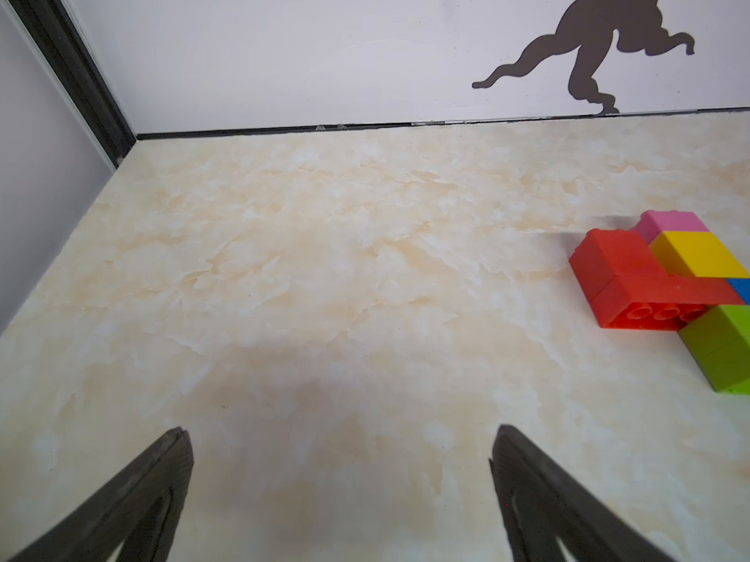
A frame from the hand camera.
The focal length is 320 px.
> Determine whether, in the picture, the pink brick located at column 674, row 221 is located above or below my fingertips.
above
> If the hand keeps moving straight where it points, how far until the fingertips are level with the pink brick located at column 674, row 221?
155mm
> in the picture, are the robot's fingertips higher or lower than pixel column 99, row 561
higher
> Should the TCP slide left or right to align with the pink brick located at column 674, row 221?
right
